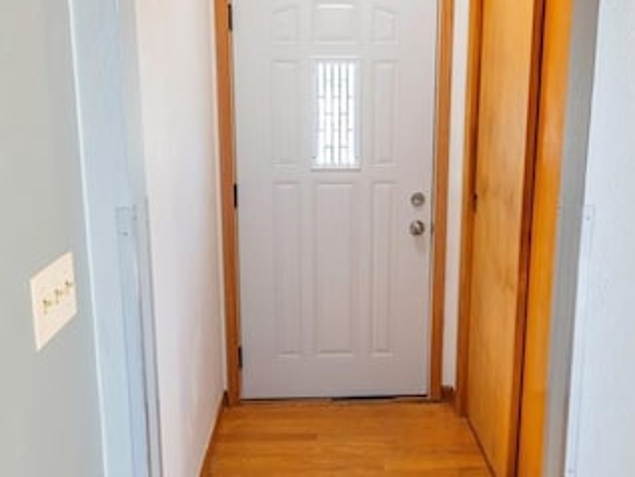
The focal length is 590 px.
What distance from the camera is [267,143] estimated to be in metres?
2.59

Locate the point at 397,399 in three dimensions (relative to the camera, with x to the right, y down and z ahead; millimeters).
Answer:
(392, 766, 2866)

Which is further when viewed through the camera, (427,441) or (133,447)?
(427,441)

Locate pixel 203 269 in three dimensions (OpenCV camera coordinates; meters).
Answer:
(-0.44, 0.12, 2.37)

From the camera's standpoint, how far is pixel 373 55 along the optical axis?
8.13ft

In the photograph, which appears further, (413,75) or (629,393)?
(413,75)

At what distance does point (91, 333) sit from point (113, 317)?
0.16ft

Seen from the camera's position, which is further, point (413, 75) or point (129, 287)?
point (413, 75)

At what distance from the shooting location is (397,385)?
2.87 metres

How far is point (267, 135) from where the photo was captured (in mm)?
2575

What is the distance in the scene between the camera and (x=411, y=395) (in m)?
2.88

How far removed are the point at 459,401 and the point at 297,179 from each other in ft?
4.13

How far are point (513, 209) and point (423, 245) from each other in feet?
2.47

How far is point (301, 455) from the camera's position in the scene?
2.46m

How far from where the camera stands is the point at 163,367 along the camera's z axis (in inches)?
68.9

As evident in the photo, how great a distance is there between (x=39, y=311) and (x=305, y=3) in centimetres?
186

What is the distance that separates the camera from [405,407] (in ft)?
9.21

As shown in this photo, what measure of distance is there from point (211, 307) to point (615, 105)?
1836 millimetres

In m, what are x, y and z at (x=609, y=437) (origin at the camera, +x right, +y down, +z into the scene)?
(0.62, 0.42, 1.24)

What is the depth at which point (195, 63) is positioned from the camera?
218cm

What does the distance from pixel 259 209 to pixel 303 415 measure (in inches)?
37.8
